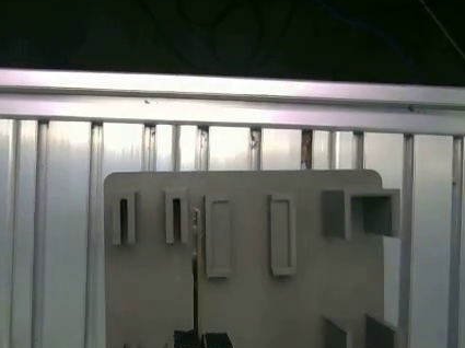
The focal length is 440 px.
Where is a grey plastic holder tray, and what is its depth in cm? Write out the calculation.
Pixel: (291, 281)
Opposite edges: (106, 287), (383, 284)
Size in the image = √((383 - 106)² + (287 - 284)²) = 277 px
Physical size ≈ 20.7 cm
Depth = focal length · physical size / size in the image = 440 · 20.7 / 277 = 32.9 cm
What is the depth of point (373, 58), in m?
1.180
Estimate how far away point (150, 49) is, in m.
1.158
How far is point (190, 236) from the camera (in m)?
0.319
